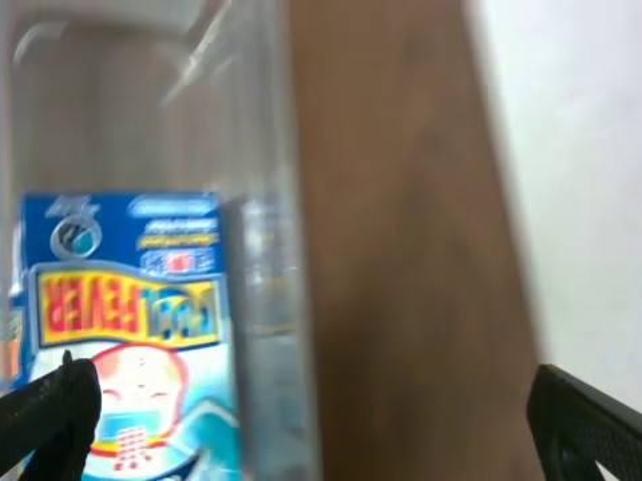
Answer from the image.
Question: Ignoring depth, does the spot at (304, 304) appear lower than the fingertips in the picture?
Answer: No.

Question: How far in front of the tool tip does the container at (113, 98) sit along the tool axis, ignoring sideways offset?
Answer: Around 20.2cm to go.

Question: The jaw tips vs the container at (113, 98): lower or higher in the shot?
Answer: In the shot, the jaw tips appear lower than the container at (113, 98).

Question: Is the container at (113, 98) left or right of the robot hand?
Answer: Easy: left.

